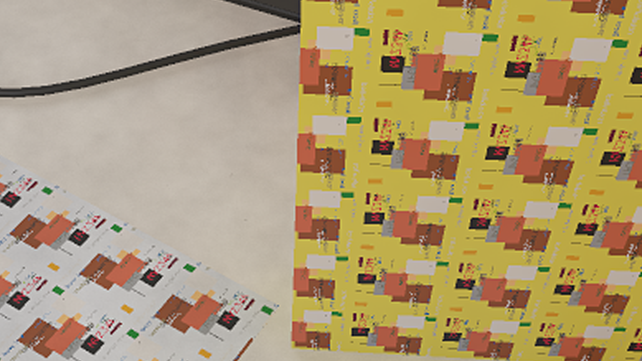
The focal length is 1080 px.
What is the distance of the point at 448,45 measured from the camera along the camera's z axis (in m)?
0.434

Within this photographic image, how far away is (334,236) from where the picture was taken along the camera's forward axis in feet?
1.745

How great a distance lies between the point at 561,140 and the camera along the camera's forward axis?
0.474 meters

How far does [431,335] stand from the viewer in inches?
23.50

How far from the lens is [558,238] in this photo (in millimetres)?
526

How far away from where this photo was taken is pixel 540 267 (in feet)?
1.789

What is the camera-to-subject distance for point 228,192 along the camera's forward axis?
688mm

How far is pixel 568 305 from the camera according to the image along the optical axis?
570 mm

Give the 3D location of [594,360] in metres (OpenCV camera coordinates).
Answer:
(0.153, 0.101, 0.610)

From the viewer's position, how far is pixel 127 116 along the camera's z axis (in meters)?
0.728
